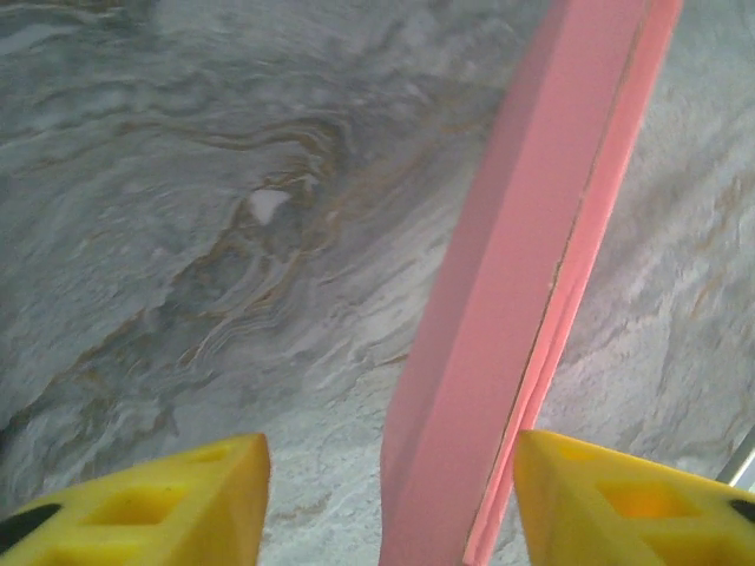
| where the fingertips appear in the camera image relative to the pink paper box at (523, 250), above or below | Below |
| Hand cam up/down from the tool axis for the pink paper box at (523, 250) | Up |
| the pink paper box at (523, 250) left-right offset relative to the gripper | 1.4 inches to the right |
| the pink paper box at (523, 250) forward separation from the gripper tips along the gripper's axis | 1.7 inches |
